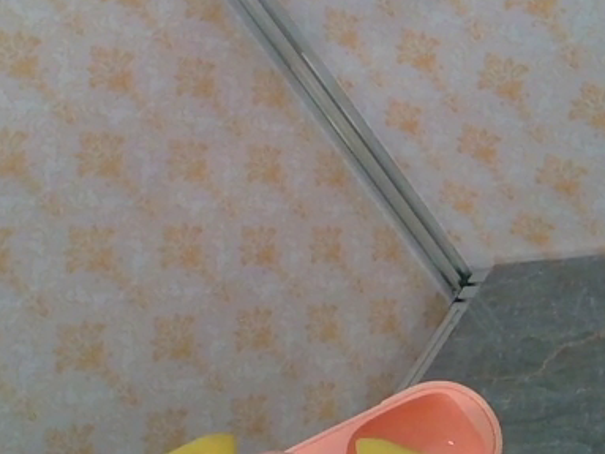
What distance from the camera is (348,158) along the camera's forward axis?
2.590 feet

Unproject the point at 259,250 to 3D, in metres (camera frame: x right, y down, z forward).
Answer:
(-0.049, 0.027, 0.709)

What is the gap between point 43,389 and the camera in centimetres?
56.6

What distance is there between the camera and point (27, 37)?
1.962ft

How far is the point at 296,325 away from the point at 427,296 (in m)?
0.212

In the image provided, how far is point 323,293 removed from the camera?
749 mm

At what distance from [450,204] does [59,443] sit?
0.520m

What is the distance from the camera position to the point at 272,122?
73.9cm

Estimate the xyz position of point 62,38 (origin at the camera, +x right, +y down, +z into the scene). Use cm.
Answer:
(-23.9, -18.7, 61.6)

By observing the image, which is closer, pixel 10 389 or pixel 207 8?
pixel 10 389

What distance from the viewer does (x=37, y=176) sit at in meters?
0.587

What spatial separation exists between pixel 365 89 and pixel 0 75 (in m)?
0.395

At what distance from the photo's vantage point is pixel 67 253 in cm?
59.3

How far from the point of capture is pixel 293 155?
749mm

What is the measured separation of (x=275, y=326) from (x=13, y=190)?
1.020 feet

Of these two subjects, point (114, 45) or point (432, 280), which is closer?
point (114, 45)

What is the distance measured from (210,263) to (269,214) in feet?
0.311

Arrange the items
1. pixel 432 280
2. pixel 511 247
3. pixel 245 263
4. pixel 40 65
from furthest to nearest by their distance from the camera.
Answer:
pixel 432 280
pixel 511 247
pixel 245 263
pixel 40 65

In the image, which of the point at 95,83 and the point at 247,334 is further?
the point at 247,334

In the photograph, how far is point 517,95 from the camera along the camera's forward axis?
2.022ft

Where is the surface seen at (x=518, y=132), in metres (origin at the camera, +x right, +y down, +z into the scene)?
(0.226, -0.099, 0.644)

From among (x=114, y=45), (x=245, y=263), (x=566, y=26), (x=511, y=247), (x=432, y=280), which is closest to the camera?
(x=566, y=26)

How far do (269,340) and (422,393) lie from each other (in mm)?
592
